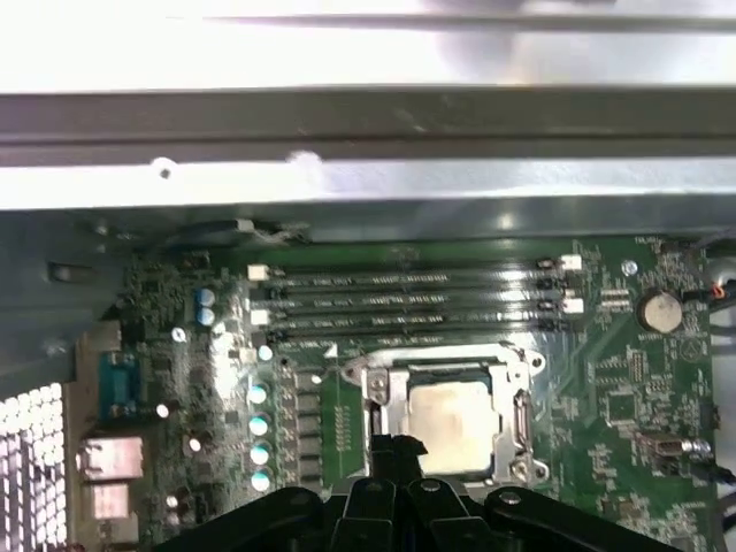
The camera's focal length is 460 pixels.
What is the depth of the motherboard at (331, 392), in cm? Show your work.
Actual span: about 30.4 cm
Opposite edges: (100, 392), (711, 393)
Span in pixels = sqrt((711 - 100)^2 + (393 - 392)^2) = 611 px
Depth = focal length * actual span / span in pixels = 460 * 30.4 / 611 = 22.9 cm
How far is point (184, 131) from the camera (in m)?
0.075
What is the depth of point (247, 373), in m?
0.222
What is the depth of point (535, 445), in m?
0.230
